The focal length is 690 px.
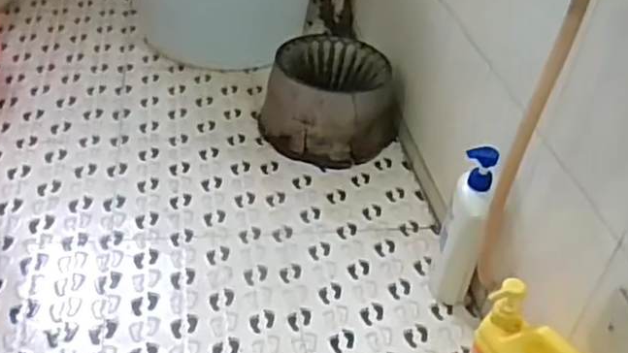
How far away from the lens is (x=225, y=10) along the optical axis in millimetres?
1713

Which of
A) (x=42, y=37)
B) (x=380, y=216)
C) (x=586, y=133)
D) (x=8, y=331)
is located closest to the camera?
(x=586, y=133)

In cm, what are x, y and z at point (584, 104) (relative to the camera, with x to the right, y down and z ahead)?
(32.8, -8.8, 84.0)

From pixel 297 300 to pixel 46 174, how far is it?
21.70 inches

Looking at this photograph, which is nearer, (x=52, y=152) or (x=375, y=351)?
(x=375, y=351)

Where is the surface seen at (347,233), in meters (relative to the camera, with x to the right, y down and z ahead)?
(0.060, 0.103, 1.258)

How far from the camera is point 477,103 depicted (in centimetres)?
113.1

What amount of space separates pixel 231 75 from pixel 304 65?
0.264 meters

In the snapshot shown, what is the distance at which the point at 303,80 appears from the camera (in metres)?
1.450

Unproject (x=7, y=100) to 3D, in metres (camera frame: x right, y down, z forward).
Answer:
(-0.651, -0.162, 1.474)

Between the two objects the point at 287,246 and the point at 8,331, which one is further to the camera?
the point at 287,246

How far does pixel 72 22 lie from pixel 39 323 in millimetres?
979

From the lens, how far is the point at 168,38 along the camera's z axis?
5.687 feet

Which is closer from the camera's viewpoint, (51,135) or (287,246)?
(287,246)

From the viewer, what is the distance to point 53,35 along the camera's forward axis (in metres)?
1.713

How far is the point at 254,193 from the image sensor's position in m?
1.335

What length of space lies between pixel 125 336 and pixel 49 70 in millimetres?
791

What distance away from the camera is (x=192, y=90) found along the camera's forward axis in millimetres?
1583

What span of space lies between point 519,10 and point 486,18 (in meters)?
0.081

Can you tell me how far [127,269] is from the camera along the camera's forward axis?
114.6 cm

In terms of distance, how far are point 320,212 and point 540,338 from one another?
0.547 metres

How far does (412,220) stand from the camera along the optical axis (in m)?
1.316

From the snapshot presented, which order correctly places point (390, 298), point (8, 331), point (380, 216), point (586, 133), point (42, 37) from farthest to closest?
point (42, 37), point (380, 216), point (390, 298), point (8, 331), point (586, 133)
